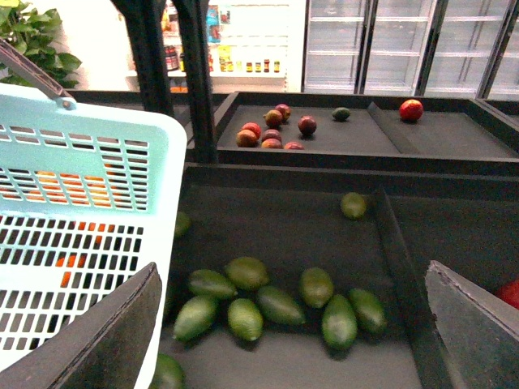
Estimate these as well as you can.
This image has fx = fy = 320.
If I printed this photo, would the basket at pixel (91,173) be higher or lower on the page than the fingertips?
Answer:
higher
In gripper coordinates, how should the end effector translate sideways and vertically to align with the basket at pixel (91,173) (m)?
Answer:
0.224 metres left, 0.108 metres down
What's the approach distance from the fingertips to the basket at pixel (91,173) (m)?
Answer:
0.293 metres
